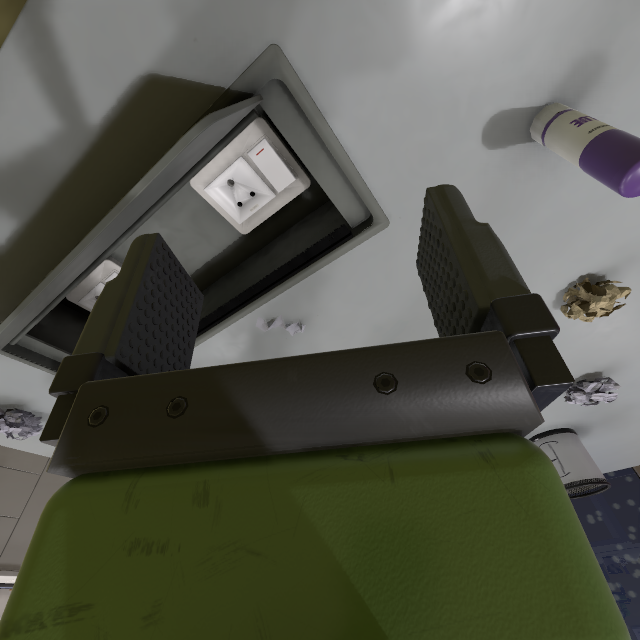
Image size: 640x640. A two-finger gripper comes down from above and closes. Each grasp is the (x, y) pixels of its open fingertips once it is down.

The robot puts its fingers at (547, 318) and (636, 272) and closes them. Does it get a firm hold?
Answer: Yes

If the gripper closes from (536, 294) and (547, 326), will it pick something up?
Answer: No

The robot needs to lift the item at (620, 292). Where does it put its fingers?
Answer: [[558, 319], [622, 266]]

